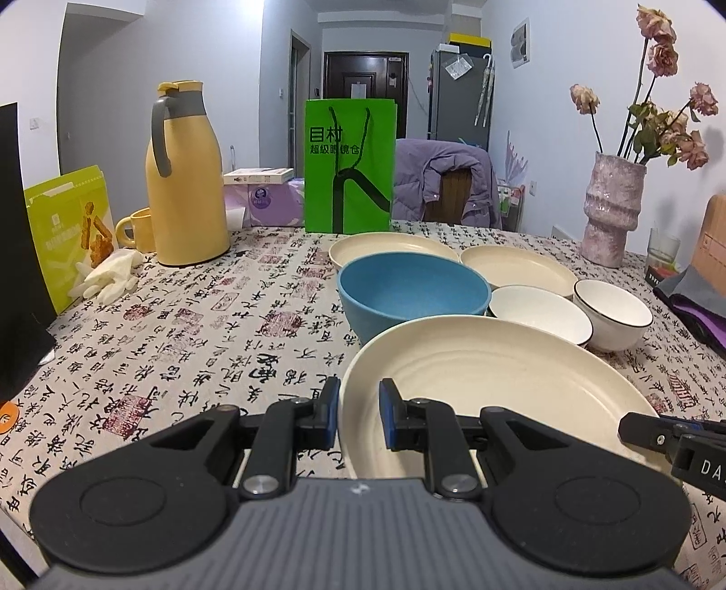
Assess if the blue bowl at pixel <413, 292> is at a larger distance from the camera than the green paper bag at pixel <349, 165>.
nope
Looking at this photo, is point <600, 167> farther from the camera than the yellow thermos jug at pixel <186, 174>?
yep
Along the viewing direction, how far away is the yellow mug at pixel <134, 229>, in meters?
approximately 0.556 meters
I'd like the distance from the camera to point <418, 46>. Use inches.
approximately 144.9 inches
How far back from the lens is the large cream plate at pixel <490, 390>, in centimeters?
approximately 19.5 centimeters
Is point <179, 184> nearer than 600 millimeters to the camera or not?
yep
